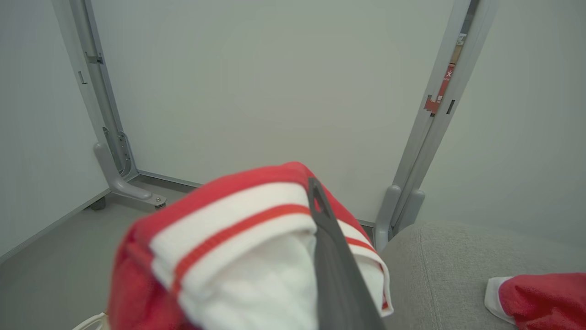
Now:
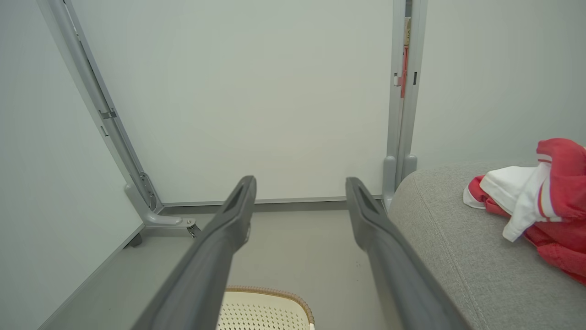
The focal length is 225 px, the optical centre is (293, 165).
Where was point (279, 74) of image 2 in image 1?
[294, 62]
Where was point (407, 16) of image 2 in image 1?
[463, 33]
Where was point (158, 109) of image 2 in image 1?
[149, 67]
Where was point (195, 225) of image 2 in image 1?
[164, 205]
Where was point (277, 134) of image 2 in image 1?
[276, 129]
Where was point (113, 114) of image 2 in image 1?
[100, 60]
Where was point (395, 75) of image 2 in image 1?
[429, 97]
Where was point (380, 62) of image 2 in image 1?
[416, 78]
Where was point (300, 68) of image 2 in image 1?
[320, 60]
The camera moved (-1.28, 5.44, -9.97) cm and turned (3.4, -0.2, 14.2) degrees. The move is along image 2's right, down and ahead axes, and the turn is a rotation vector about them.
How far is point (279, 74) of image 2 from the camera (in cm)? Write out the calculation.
Same point in image 1: (294, 62)
Lens distortion: small
Corrected for the turn = (294, 62) rotated by (-3.4, 0.2, -14.2) degrees = (272, 80)
Parallax in x = 272 − 279 = -7 px, too small to triangulate
Estimated depth ≈ 68.1 cm
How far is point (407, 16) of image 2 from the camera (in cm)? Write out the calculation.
Same point in image 1: (463, 33)
Lens distortion: too large to triangulate
Estimated depth ≈ 58.2 cm
